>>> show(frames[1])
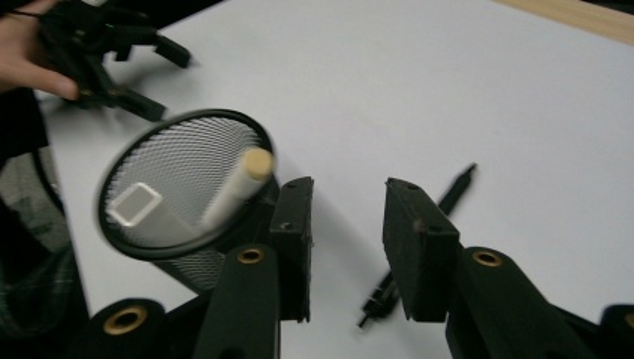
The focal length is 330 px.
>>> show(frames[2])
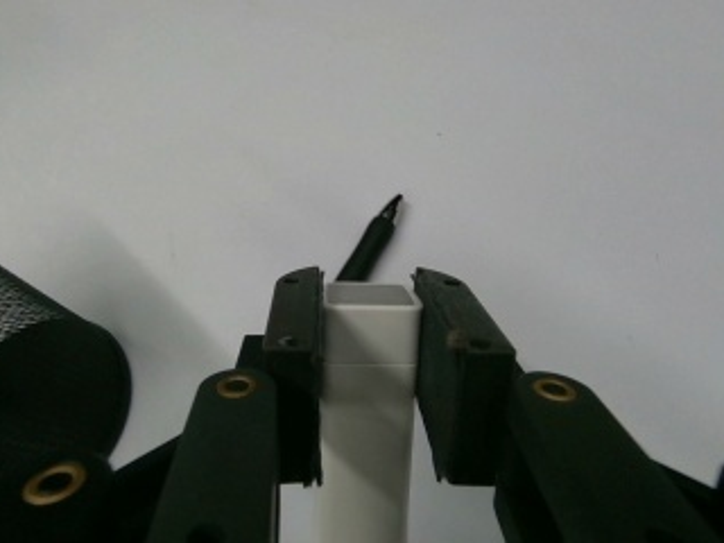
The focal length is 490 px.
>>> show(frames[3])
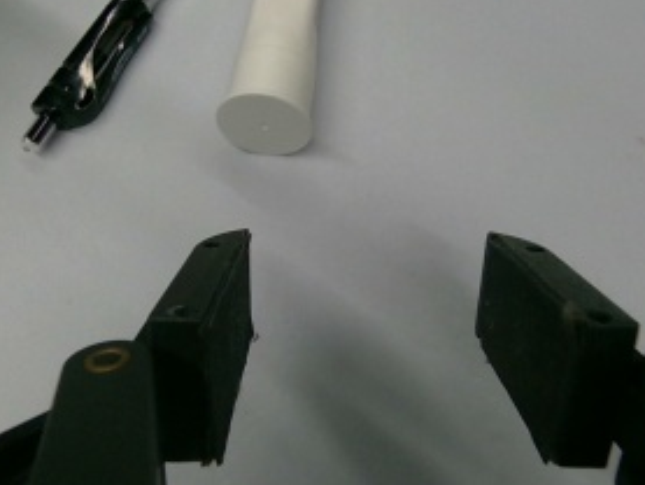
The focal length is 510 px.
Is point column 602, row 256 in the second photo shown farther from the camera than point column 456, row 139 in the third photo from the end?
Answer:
nope
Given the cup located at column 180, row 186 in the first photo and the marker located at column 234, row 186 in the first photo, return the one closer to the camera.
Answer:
the marker
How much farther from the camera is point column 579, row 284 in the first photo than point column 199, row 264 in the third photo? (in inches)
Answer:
4.2 inches
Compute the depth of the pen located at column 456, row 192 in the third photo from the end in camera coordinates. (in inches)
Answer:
about 9.0 inches
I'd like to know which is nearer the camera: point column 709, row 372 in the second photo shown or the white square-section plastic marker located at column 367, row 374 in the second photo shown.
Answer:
the white square-section plastic marker located at column 367, row 374 in the second photo shown
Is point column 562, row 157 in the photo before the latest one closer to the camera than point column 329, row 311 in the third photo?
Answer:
nope
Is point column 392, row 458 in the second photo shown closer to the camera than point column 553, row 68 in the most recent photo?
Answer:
yep
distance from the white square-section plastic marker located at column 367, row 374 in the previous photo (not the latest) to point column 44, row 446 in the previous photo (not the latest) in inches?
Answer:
about 5.4 inches
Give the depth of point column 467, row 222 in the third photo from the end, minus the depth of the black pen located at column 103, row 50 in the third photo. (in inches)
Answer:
2.8 inches
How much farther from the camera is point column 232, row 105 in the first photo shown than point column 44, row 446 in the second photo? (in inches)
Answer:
7.0 inches
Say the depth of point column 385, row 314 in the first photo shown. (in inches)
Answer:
about 7.8 inches
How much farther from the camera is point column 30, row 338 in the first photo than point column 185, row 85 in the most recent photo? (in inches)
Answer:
5.6 inches
